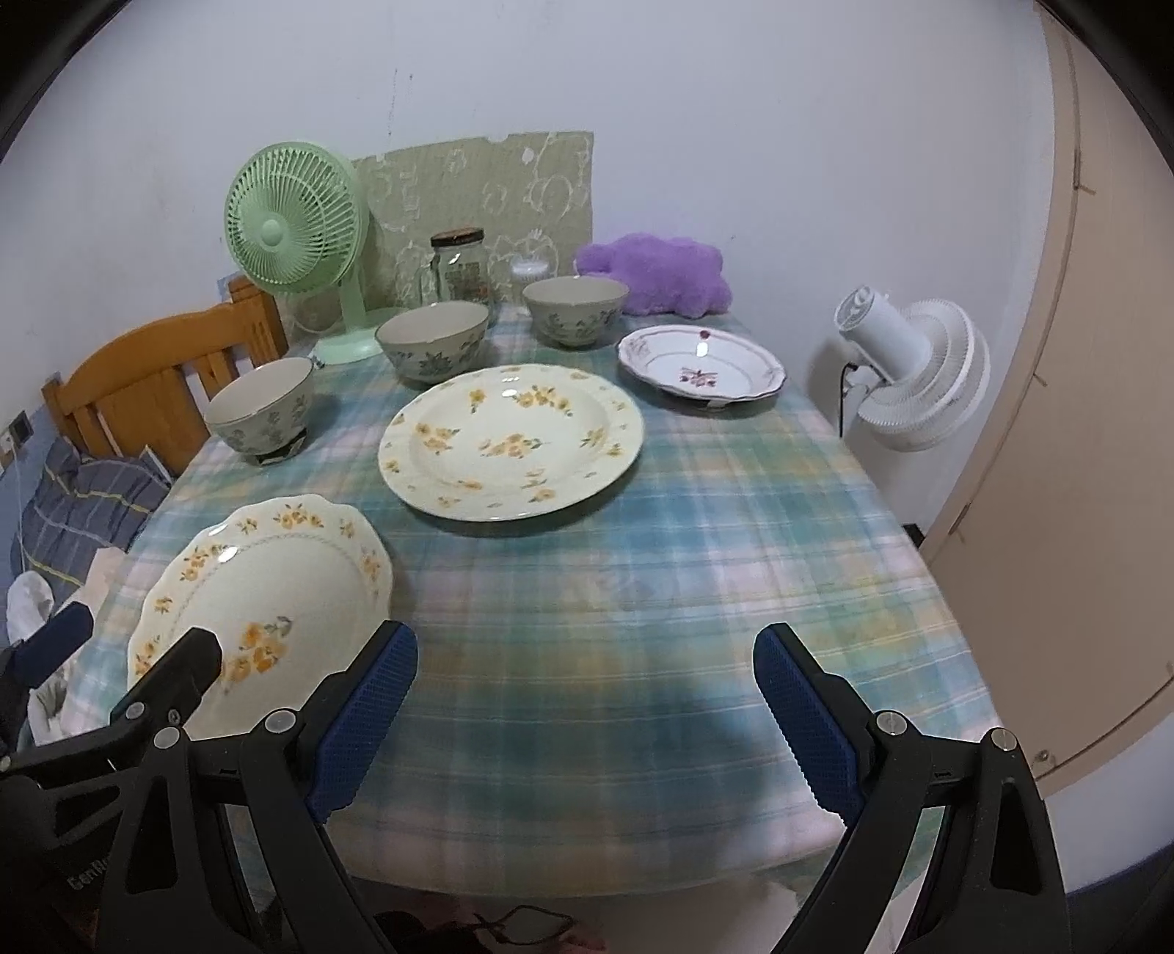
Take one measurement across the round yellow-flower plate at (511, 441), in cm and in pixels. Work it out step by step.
Physical size ≈ 20.2 cm
Edges: (377, 459), (644, 427)
Apparent size = sqrt((644 - 377)^2 + (459 - 427)^2) = 269 px
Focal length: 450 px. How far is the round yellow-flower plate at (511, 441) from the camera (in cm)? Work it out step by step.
Depth = focal length * physical size / apparent size = 450 * 20.2 / 269 = 33.8 cm
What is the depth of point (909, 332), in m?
0.523
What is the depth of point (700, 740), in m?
0.195
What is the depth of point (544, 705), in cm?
21.2
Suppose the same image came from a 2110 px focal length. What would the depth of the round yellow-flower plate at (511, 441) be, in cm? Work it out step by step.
Depth = focal length * physical size / apparent size = 2110 * 20.2 / 269 = 158.4 cm
